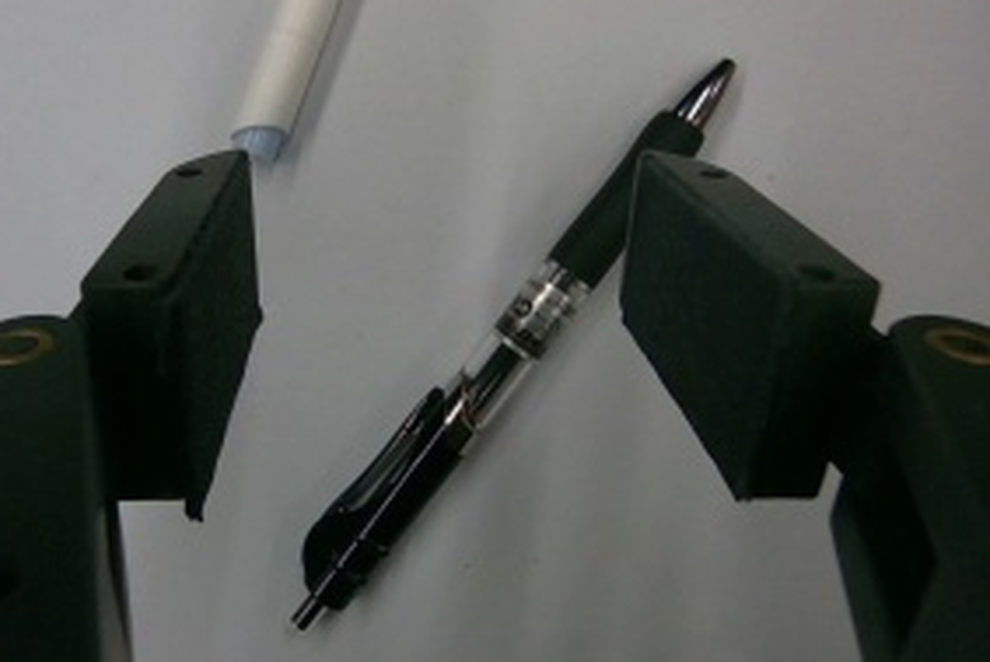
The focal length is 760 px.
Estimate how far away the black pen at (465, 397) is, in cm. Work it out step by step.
Real size ≈ 14.8 cm
Endpoints: (304, 597), (732, 69)
Apparent size = √((732 - 304)² + (597 - 69)²) = 680 px
Depth = focal length × real size / apparent size = 760 × 14.8 / 680 = 16.5 cm
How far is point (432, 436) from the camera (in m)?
0.168
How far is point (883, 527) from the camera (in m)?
0.067
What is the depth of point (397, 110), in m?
0.179
